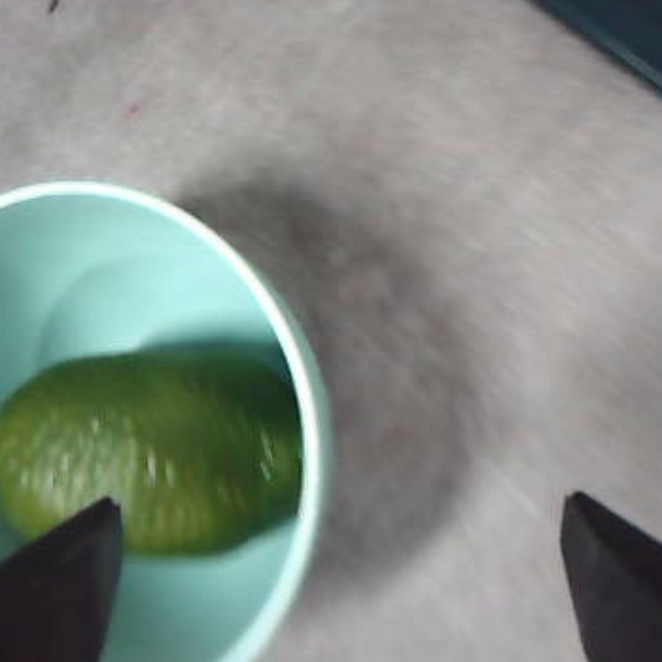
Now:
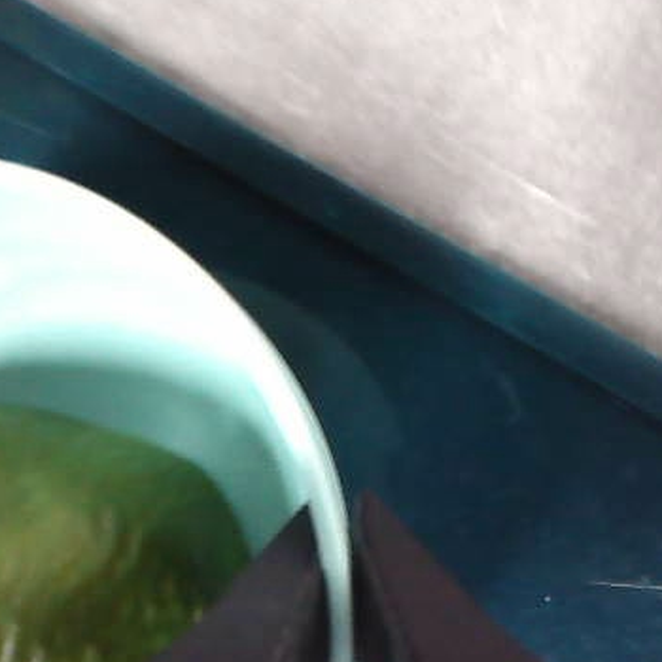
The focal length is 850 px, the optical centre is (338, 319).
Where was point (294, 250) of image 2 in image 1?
out of view
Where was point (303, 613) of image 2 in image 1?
on the gripper
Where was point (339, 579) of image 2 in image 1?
moved
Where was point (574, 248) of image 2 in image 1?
out of view
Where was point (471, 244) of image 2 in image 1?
out of view
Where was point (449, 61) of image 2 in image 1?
out of view
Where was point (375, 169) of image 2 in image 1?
out of view
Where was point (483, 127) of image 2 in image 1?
out of view
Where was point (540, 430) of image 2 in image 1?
out of view
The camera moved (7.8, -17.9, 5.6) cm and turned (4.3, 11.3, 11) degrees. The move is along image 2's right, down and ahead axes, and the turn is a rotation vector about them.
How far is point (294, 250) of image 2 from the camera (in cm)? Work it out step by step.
Same point in image 1: out of view, so can't triangulate
Depth by eye ≈ 17.0 cm
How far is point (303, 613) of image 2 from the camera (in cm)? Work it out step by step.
Same point in image 1: it moves with the camera, so can't triangulate
Depth by eye ≈ 9.0 cm
